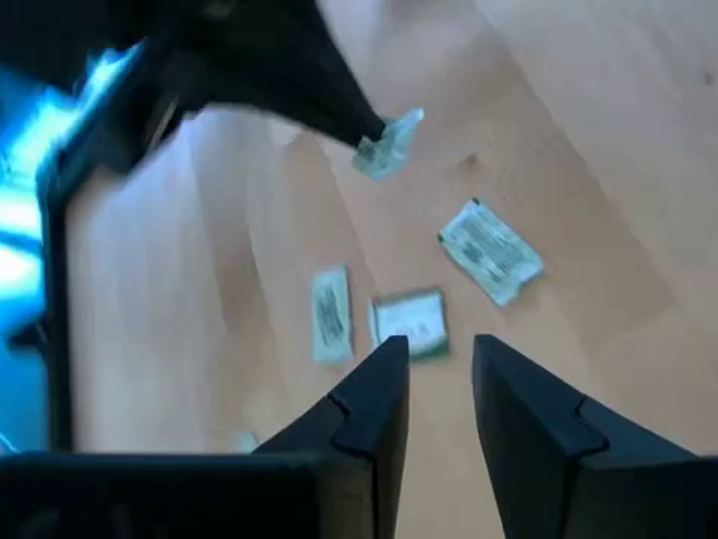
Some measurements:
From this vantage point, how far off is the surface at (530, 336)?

The depth is 23.9 cm.

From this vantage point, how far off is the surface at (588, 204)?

The depth is 23.4 cm.

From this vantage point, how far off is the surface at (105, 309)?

The depth is 54.4 cm.

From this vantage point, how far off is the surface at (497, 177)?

The depth is 27.0 cm.

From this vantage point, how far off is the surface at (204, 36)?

The depth is 19.5 cm.

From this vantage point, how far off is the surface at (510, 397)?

The depth is 7.9 cm.

